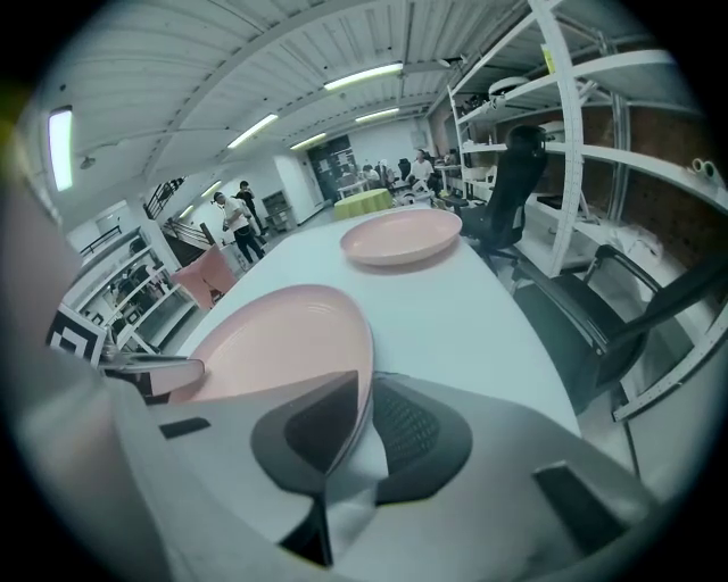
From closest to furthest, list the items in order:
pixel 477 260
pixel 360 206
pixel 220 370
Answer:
1. pixel 220 370
2. pixel 477 260
3. pixel 360 206

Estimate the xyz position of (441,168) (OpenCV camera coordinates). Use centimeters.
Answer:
(169.7, -256.7, 311.9)

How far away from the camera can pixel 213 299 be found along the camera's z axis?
1694 millimetres

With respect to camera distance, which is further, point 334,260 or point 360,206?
point 360,206

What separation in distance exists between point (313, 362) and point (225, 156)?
569.1 centimetres

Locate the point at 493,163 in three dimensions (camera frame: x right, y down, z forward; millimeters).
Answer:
(2077, -1987, 2006)

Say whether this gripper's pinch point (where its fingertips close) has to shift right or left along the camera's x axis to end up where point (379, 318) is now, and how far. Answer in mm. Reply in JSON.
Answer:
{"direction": "right", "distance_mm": 25}

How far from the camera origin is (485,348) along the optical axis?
137 mm

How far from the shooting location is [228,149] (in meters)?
2.922

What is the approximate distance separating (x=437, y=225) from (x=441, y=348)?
299 mm

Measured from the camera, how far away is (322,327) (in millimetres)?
159

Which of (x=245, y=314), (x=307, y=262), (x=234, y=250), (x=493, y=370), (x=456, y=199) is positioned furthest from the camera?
(x=234, y=250)

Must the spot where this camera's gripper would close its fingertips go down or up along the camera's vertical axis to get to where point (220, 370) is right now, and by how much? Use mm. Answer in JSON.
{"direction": "down", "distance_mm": 38}

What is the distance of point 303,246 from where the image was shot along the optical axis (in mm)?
539

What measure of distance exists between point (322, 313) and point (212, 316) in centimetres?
37.7

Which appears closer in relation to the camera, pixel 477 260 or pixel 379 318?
pixel 379 318

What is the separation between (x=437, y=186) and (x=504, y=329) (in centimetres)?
453.8

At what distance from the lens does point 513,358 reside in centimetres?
11.9

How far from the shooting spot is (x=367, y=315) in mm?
212

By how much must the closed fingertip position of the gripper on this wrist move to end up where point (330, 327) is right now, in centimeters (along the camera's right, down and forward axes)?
(-2.5, -1.4, 5.1)

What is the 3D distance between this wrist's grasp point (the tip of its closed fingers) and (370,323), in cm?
9.7

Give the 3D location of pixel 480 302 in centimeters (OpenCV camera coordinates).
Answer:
(13.7, 2.0, 17.8)

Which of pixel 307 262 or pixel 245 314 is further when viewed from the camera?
pixel 307 262

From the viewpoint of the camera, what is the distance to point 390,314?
0.669 feet

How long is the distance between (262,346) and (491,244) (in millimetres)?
1405

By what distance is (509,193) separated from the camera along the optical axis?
30.54 inches

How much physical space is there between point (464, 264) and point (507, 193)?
1032mm
